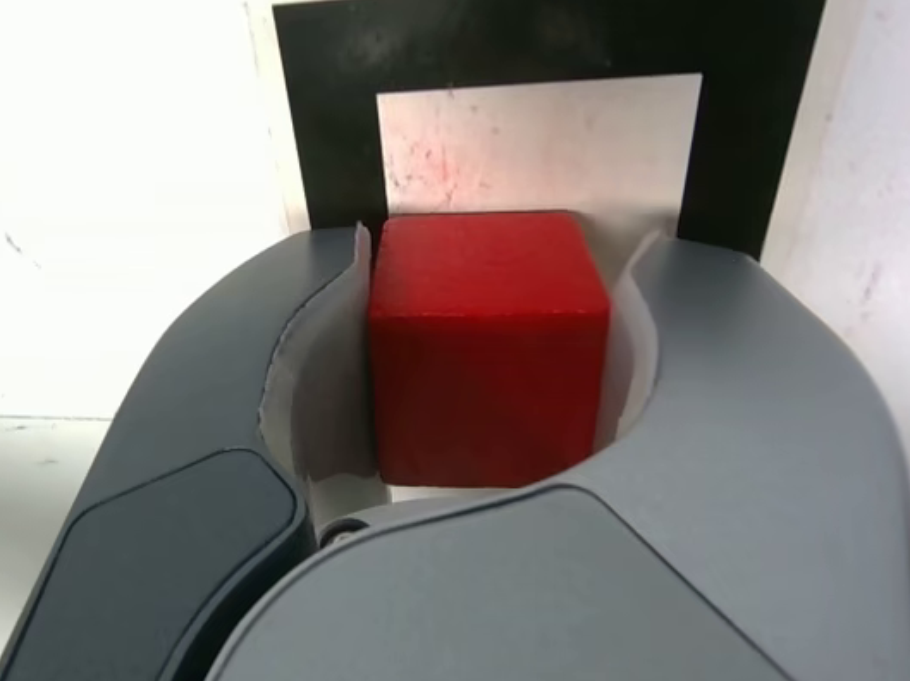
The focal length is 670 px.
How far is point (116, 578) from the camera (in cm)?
6.4
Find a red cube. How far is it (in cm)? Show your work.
Position in the image: (487, 308)
Edge pixels: (370, 349), (604, 349)
Span in the image = 604 - 370 = 234 px
Real span ≈ 3.8 cm
Depth = focal length · real span / span in the image = 670 · 3.8 / 234 = 10.9 cm
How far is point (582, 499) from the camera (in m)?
0.062
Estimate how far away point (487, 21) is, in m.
0.124
